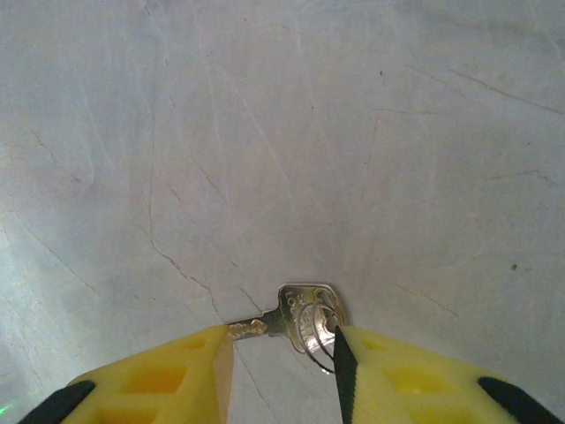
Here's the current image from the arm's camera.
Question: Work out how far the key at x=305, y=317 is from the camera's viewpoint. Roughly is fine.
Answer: Looks like 0.12 m.

